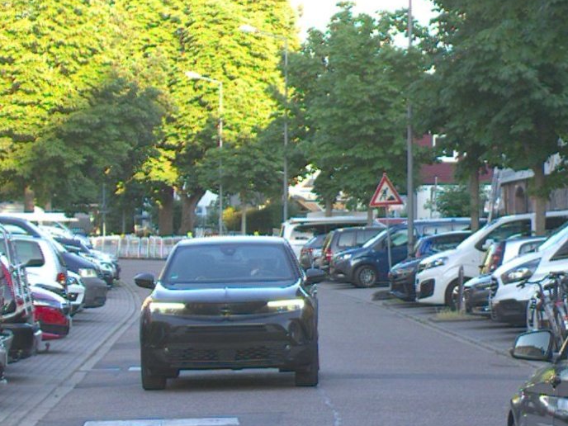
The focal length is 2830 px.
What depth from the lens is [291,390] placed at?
28.4 metres

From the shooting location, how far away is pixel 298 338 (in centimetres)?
2792

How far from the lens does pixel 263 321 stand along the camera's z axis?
27.8 metres

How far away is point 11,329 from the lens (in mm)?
25471
